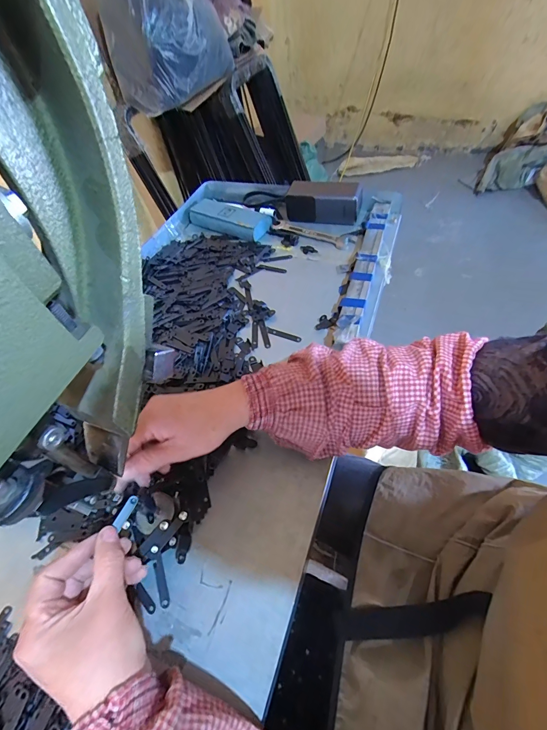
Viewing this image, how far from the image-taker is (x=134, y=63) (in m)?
1.040

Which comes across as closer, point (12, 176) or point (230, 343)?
point (12, 176)

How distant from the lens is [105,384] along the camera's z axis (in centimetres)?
21.5

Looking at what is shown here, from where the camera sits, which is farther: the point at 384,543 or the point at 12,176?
the point at 384,543

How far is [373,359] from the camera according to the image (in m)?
0.354

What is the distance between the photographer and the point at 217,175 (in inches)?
60.28

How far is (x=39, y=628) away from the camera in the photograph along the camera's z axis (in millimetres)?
231

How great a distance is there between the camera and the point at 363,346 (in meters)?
0.368

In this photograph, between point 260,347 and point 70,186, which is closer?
point 70,186

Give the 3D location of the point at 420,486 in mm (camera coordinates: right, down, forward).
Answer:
(223, 183, 520)

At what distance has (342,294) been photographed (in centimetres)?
51.3

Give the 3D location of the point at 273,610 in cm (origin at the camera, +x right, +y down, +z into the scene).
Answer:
(0.0, 21.1, 29.5)

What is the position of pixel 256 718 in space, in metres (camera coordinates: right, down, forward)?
(-0.013, 0.263, 0.255)

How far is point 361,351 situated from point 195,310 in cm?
26.8

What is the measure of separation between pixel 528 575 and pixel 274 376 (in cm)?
24.1

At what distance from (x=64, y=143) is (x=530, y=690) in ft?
1.345

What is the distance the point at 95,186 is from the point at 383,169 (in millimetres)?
2424

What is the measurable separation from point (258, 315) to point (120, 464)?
29.9cm

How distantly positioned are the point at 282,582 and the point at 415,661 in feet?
0.743

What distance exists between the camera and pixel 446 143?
7.399 feet

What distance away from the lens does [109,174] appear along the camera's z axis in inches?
6.66

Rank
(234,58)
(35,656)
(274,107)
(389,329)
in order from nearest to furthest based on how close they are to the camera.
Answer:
(35,656)
(234,58)
(274,107)
(389,329)

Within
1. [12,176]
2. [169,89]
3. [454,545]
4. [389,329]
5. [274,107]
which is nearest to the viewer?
[12,176]
